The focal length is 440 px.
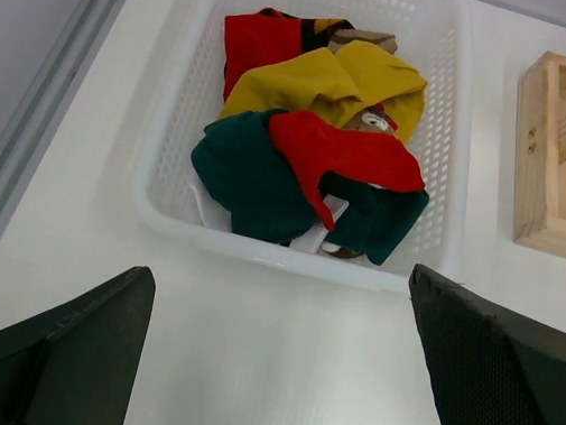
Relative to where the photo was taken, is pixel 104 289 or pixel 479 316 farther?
pixel 104 289

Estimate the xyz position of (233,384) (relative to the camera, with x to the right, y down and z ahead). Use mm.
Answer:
(-43, 151, 380)

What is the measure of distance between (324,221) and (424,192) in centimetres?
9.6

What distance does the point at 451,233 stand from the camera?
353 mm

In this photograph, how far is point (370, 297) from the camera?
1.412 ft

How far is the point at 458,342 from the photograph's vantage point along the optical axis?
0.107m

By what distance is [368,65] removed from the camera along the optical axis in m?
0.436

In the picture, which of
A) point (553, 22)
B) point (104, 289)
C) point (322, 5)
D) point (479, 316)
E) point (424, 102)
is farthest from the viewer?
point (553, 22)

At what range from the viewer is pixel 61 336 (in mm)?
88

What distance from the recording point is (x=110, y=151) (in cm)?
44.8

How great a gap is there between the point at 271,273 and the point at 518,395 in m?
0.350

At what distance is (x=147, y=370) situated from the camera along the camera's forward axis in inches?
14.71

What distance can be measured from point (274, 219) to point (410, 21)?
292mm

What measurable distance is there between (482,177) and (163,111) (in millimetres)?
363

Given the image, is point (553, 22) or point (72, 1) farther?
point (553, 22)

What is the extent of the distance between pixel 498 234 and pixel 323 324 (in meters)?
0.223

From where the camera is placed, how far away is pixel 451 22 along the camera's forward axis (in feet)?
1.516

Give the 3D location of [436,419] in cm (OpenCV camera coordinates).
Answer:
(14.0, 18.9, 39.5)

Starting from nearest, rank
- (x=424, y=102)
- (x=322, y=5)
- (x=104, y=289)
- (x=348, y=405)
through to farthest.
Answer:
(x=104, y=289) → (x=348, y=405) → (x=424, y=102) → (x=322, y=5)

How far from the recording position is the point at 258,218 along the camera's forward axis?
1.245 feet

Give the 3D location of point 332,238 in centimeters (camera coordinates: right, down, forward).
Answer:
(4.7, 2.5, 42.0)

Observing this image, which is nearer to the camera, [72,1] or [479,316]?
[479,316]

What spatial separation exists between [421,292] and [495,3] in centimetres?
66.0
